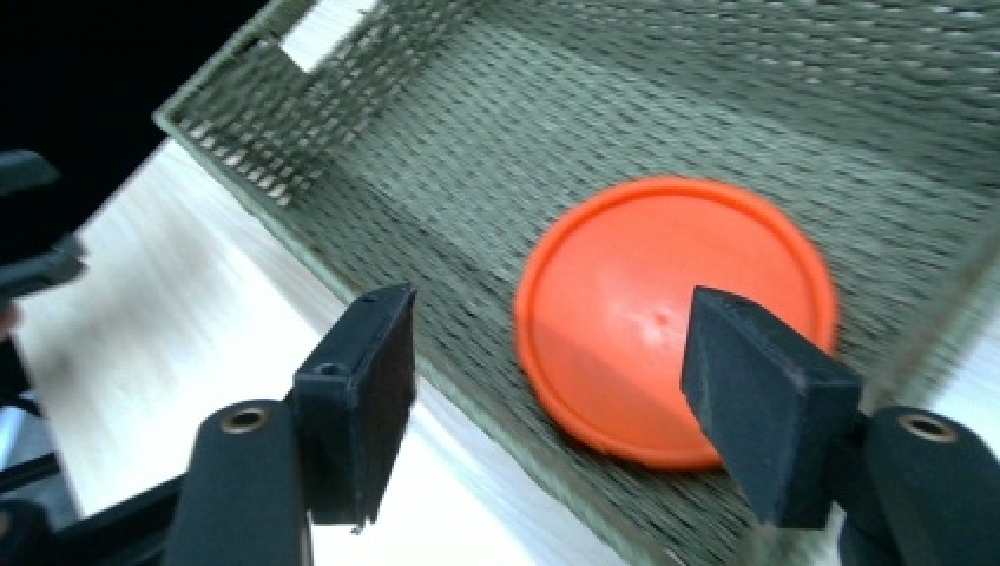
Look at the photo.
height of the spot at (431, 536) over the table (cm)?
Around 0.0 cm.
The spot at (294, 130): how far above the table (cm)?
Around 5.0 cm.
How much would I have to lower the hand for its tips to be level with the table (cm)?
Around 16.7 cm.
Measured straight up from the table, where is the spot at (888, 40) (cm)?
Around 4.4 cm.
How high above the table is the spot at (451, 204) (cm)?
Around 0.0 cm.
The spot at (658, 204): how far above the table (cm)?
Around 1.9 cm.
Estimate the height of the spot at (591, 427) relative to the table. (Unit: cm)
Around 1.9 cm.
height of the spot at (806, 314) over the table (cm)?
Around 1.8 cm.
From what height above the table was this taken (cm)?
Around 26.8 cm.
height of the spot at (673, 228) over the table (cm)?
Around 1.9 cm.
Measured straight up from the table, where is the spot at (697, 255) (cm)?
Around 1.8 cm.
